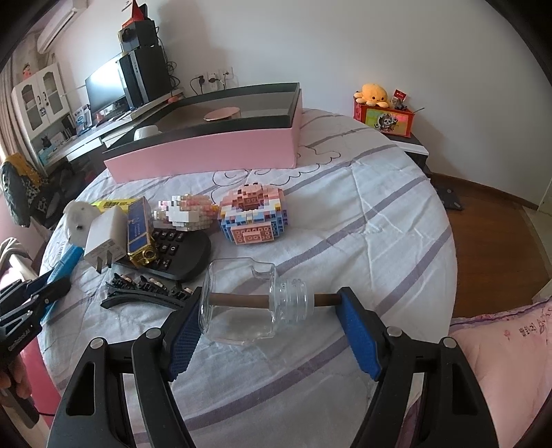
Operator: Find the depth of the surface at (330, 366). (in metres) Return JSON.
Robot: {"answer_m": 0.091}
Operator: Find the depth of the surface at (214, 371). (in metres) Return JSON.
Robot: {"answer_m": 0.094}
Operator: Find the depth of the surface at (262, 284). (in metres) Return JSON.
Robot: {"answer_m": 0.119}
Operator: Find the depth of the surface at (130, 123). (in metres) Return JSON.
Robot: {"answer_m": 0.776}
Operator: Find the depth of the surface at (317, 325). (in metres) Return JSON.
Robot: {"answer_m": 0.107}
